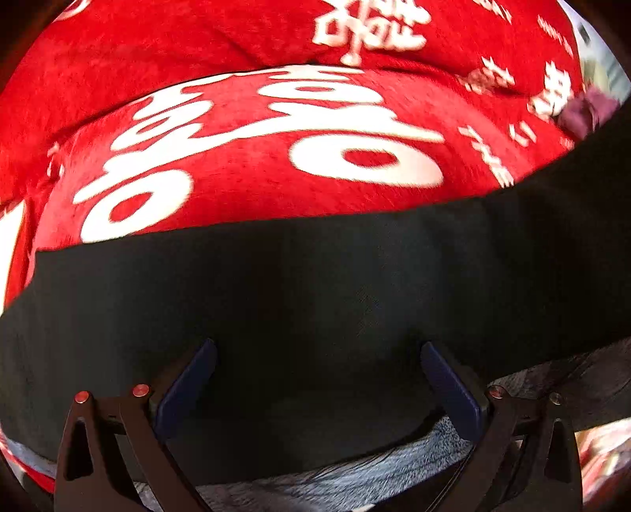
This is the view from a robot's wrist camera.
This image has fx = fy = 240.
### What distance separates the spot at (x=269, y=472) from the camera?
It's 90 mm away.

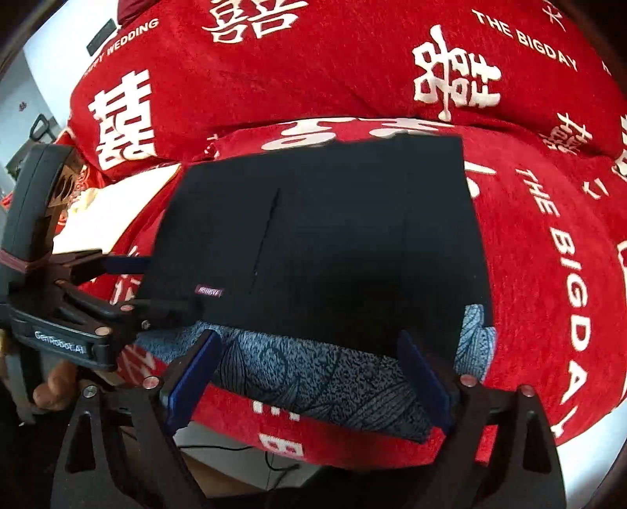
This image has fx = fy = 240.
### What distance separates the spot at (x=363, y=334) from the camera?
It's 114 mm away.

